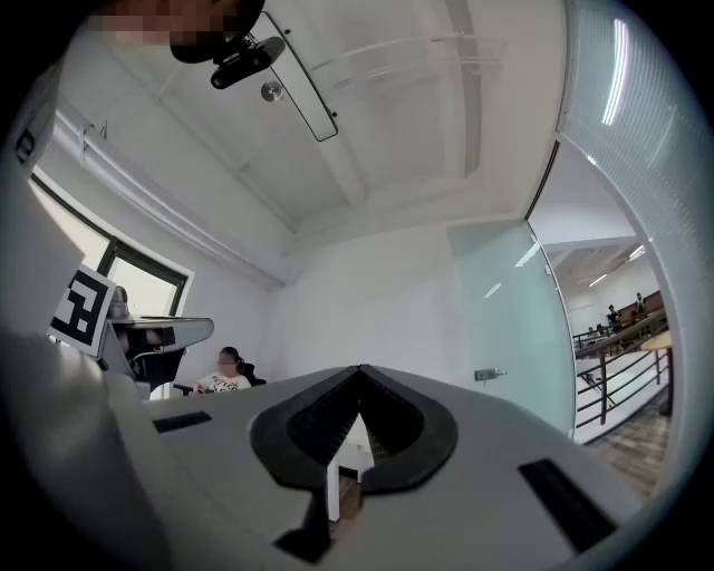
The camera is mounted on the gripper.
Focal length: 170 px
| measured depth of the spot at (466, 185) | 1853 mm |
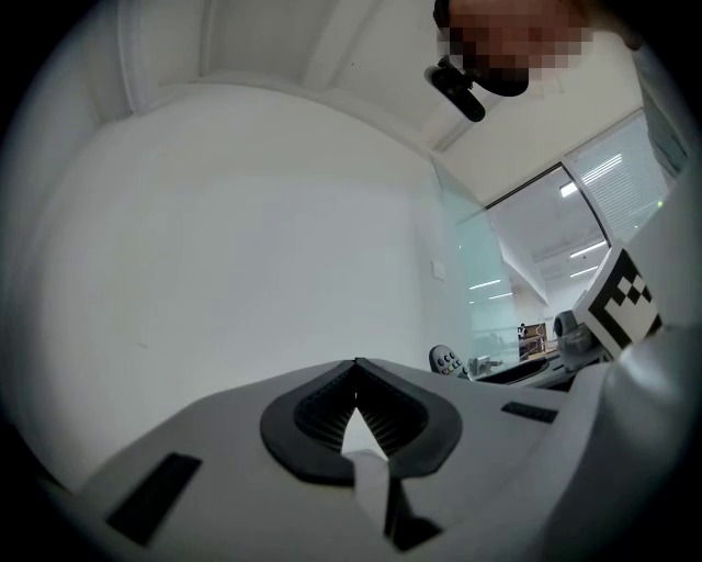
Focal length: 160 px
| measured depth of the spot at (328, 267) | 507 mm |
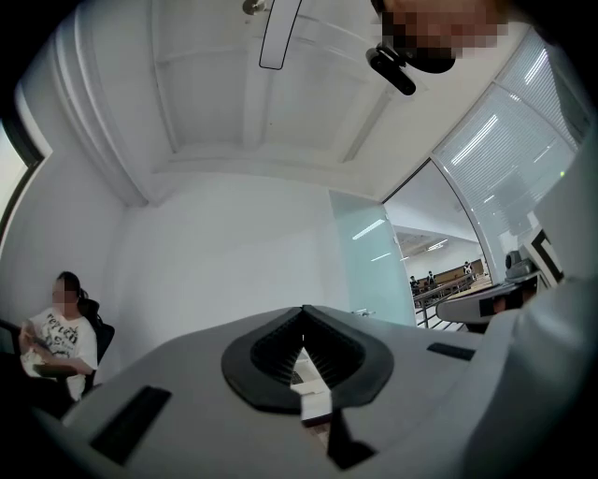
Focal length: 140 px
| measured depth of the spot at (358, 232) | 1459 mm |
